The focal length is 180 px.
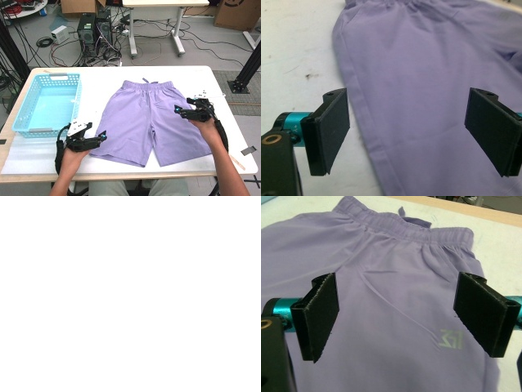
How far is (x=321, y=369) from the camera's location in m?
0.162

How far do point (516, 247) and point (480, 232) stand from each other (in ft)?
0.183

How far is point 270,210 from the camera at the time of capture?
0.362 metres

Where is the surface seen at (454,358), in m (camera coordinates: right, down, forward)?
(0.058, 0.060, 0.167)

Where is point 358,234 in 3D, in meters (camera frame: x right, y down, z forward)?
(-0.055, -0.099, 0.293)

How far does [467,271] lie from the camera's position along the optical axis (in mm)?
234

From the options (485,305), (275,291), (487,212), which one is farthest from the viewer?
(487,212)

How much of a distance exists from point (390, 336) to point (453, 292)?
3.72 inches

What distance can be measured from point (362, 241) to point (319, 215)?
0.430 feet

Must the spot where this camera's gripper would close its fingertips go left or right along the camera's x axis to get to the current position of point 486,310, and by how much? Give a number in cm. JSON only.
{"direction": "right", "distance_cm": 4.2}

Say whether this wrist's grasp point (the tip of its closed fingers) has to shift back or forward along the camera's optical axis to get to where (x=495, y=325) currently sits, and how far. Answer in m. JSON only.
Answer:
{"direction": "back", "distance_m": 0.032}

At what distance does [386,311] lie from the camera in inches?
7.88

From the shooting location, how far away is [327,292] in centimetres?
9.2

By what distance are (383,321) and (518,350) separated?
131mm

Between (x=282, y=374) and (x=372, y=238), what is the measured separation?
26.5 centimetres

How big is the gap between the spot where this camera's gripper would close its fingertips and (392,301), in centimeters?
9.6

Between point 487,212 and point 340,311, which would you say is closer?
point 340,311

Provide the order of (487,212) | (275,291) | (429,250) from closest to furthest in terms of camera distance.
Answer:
(275,291), (429,250), (487,212)

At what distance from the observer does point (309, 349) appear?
7.3cm

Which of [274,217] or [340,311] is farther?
[274,217]

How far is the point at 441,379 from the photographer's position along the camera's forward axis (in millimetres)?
157

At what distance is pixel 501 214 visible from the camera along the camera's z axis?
334 mm

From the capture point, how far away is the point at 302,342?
2.84 inches

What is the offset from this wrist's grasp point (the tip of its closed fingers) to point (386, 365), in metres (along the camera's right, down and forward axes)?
(-0.007, 0.060, 0.052)

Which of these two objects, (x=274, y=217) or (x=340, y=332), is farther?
(x=274, y=217)

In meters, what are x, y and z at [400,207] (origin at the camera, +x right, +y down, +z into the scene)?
(0.016, -0.171, 0.349)

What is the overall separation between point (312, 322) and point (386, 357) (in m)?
0.111
